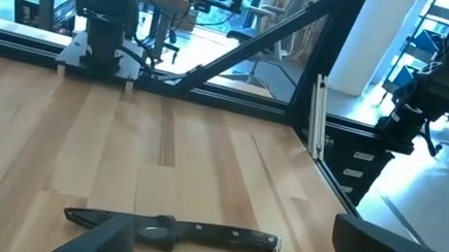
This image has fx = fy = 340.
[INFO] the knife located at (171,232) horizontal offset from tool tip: left 4 cm
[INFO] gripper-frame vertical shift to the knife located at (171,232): down 10 cm
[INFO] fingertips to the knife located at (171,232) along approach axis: 16 cm
